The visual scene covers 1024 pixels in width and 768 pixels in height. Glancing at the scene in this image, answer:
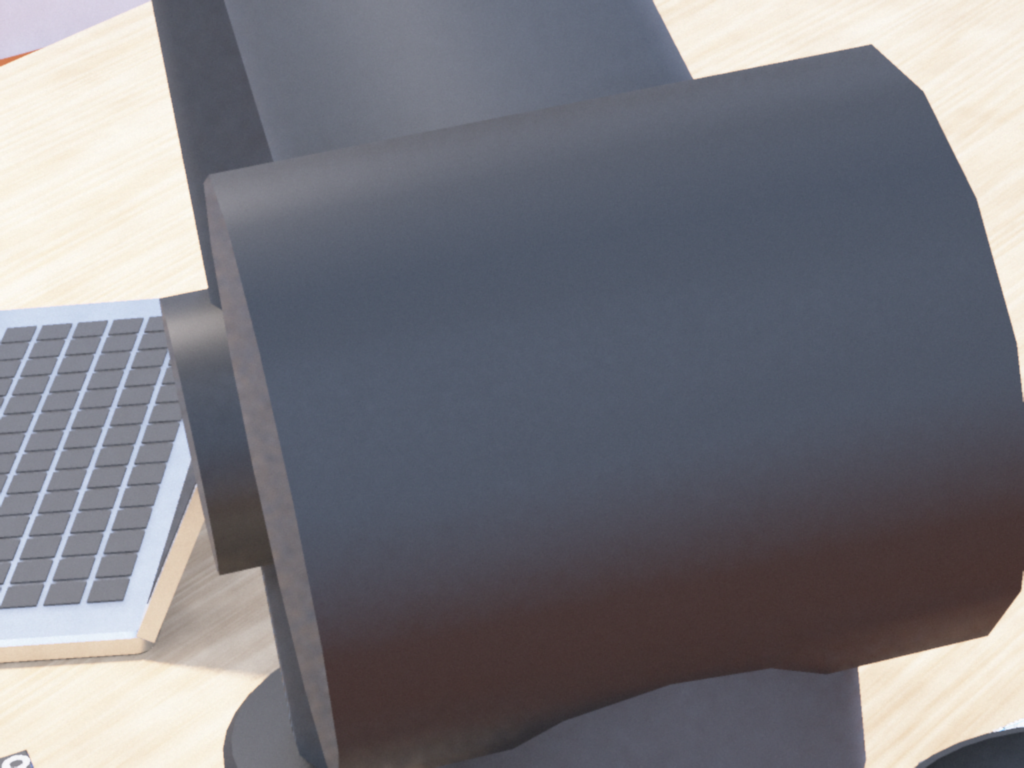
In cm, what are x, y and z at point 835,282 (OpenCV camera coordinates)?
(4.7, -1.5, 35.7)

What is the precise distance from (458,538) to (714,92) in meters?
0.085

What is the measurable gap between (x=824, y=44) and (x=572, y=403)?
123.2cm

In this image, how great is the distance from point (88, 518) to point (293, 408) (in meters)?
0.796

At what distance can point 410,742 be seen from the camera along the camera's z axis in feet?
1.209

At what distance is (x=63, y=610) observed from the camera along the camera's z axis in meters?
1.060

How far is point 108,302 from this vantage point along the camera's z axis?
1315 millimetres

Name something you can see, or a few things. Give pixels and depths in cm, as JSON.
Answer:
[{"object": "laptop", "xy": [90, 481], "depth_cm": 115.1}]

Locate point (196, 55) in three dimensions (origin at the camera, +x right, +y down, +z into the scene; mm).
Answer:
(-100, -104, 784)

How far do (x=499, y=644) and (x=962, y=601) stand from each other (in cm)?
7.3

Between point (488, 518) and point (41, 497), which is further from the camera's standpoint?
point (41, 497)

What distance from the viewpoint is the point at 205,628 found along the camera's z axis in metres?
1.058

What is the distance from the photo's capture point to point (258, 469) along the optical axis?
422mm

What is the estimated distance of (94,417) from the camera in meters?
1.204

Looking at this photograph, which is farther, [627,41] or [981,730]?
[981,730]

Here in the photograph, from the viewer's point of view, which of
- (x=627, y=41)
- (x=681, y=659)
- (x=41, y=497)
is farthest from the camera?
(x=41, y=497)

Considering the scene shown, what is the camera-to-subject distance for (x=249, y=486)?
81.3cm

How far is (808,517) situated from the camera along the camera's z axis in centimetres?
35.9
